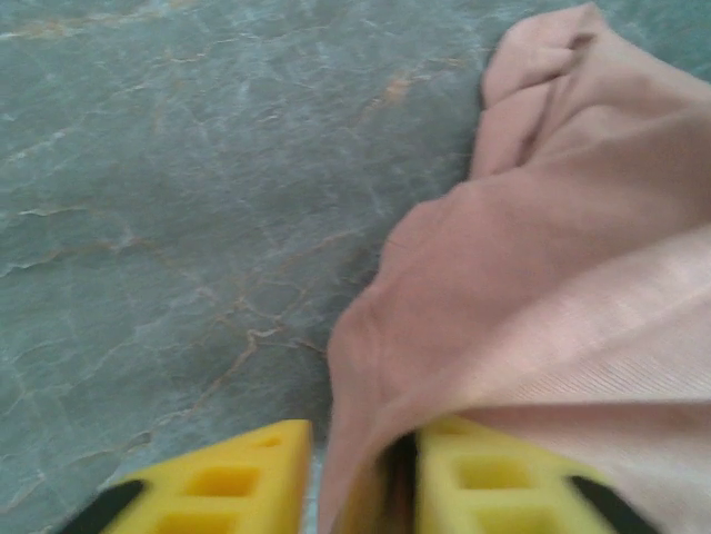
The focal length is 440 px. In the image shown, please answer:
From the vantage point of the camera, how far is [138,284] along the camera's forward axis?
179 mm

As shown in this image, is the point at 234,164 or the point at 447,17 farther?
the point at 447,17

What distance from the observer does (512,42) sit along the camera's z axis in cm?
25.2

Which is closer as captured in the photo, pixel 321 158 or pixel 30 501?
pixel 30 501

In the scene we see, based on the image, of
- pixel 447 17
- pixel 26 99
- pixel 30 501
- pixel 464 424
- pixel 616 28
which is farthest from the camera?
pixel 616 28

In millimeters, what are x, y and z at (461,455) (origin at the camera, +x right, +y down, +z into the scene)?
(17, 28, 66)

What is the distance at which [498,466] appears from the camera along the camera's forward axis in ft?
0.215

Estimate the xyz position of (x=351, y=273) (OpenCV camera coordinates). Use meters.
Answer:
(0.001, 0.002, 0.208)

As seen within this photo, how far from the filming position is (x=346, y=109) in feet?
0.740

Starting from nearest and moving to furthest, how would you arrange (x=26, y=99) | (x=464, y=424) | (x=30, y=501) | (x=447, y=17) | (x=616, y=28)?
(x=464, y=424) → (x=30, y=501) → (x=26, y=99) → (x=447, y=17) → (x=616, y=28)

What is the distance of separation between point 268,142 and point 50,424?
146 millimetres

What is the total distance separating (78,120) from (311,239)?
0.112 metres

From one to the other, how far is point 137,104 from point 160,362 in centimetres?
11.5

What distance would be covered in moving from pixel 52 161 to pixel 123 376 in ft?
0.306

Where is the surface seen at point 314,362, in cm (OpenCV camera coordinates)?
(-1.6, 4.2, 19.3)

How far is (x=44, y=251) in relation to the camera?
17.1 cm

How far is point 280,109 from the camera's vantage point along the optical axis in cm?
21.5

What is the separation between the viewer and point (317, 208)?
0.687 ft

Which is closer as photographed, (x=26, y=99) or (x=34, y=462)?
(x=34, y=462)

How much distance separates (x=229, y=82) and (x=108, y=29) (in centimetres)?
5.7

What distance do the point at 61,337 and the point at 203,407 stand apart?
2.39 inches

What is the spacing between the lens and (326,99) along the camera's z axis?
8.80 inches

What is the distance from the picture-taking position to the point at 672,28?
324 mm
